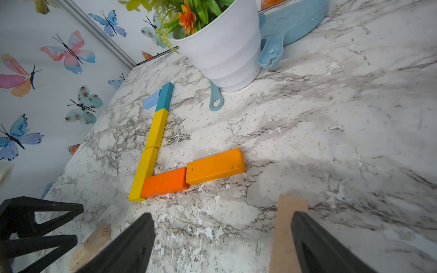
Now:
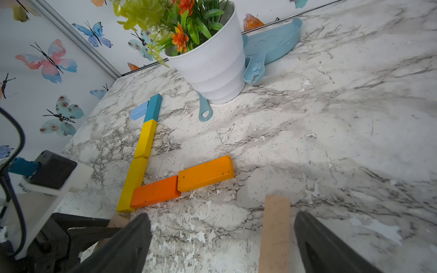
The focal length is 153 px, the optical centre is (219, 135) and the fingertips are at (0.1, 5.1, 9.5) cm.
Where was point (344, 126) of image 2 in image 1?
[382, 117]
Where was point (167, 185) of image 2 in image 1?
[176, 177]
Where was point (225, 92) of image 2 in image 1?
[238, 78]
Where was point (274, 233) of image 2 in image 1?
[287, 238]
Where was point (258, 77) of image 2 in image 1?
[275, 60]
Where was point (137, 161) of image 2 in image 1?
[148, 151]
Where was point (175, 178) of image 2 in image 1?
[183, 169]
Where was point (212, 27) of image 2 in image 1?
[223, 2]
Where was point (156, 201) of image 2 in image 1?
[165, 192]
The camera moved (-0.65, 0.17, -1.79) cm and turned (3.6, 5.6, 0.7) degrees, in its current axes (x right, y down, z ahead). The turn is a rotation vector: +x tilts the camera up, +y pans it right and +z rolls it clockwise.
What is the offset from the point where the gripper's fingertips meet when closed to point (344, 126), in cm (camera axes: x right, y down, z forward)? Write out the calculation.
In image 1: (382, 117)
Lens distortion: small
Corrected for the turn = (382, 117) rotated by (-3.6, -5.6, -0.7) degrees = (352, 126)
Shift in x = 352 − 344 = 8 px, too small to triangulate
Estimated depth ≈ 18.7 cm
Right of the camera ≈ 15.4 cm
Down from the camera ≈ -1.0 cm
From the fingertips = (right, down, depth) − fingertips = (15.4, -1.0, 18.7) − (0.1, 5.1, 9.5) = (15.3, -6.1, 9.2) cm
Between the fingers? no
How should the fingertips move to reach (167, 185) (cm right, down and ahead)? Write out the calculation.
In image 1: (176, 177)
Lens distortion: small
Corrected for the turn = (176, 177) rotated by (-3.6, -5.6, -0.7) degrees = (159, 190)
Shift in x = 159 − 167 = -8 px, too small to triangulate
Estimated depth ≈ 23.9 cm
Right of the camera ≈ -8.1 cm
Down from the camera ≈ 7.4 cm
From the fingertips = (right, down, depth) − fingertips = (-8.1, 7.4, 23.9) − (0.1, 5.1, 9.5) = (-8.2, 2.3, 14.4) cm
Between the fingers? no
